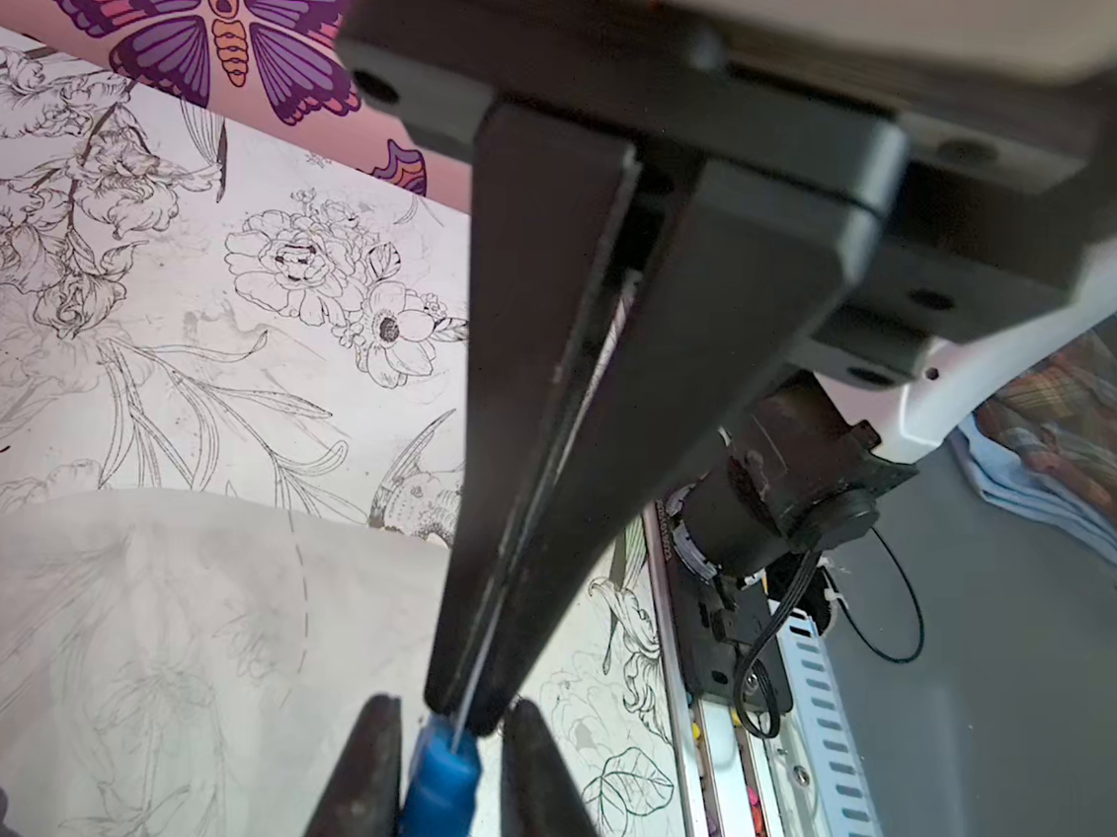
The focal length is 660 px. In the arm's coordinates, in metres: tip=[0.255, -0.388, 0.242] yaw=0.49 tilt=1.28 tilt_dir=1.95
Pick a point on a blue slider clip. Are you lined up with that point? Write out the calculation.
Blue slider clip: pixel (438, 792)
Spot straight below the gripper: (463, 730)
Error right in the image ~ -0.004 m
Error up in the image ~ -0.008 m
Image right, in the arm's axes = (cos(yaw), sin(yaw)) = (cos(0.49), sin(0.49)) = (0.882, 0.471)
Image up, in the arm's axes = (-sin(yaw), cos(yaw)) = (-0.471, 0.882)
Move = error right * image right + error up * image up = -0.004 * (0.882, 0.471) + (-0.008) * (-0.471, 0.882) = (0.000, -0.009) m
Goal = tip + move = (0.255, -0.388) + (0.000, -0.009) = (0.255, -0.397) m
Length of the move = sqrt(0.000**2 + (-0.009)**2) = 0.009 m
Lined up (within 0.02 m)? 0.009 < 0.02, so yes
